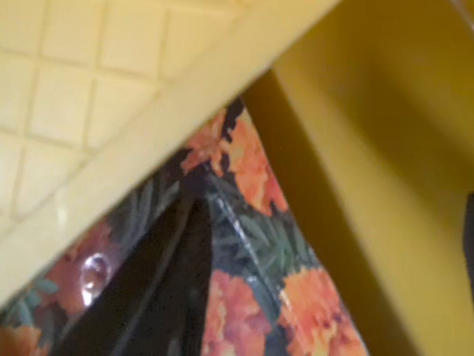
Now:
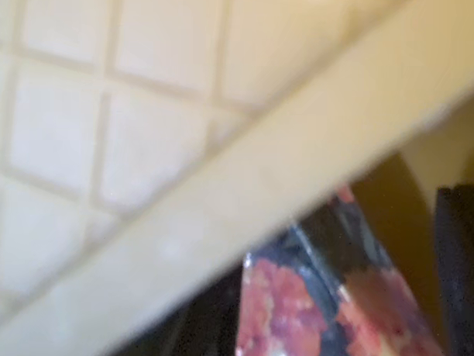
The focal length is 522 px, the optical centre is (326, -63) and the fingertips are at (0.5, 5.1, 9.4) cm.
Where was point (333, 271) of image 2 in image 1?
[274, 277]
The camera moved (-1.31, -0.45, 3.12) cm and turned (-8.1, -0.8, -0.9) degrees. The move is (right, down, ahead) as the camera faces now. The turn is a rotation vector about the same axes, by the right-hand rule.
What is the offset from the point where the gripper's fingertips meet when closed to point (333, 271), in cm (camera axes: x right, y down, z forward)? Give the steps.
In image 1: (274, 277)
Lens distortion: small
With the camera's turn undone = (274, 277) rotated by (8.1, 0.8, 0.9) degrees = (281, 179)
Parallax in y = 179 − 271 = -92 px
Pixels from centre = 179 − (-63) = 242 px
Depth = (focal length × move down − pixels from centre × move ahead) / parallax = (522 × (-0.45) − 242 × 3.12) / (-92) = (-234.9 − 755.04) / (-92) = -989.94 / (-92) = 10.8 cm
Right of the camera ≈ 0.1 cm
Down from the camera ≈ 6.5 cm
From the fingertips = (right, down, depth) − fingertips = (0.1, 6.5, 10.8) − (0.5, 5.1, 9.4) = (-0.4, 1.4, 1.4) cm
Between the fingers? no
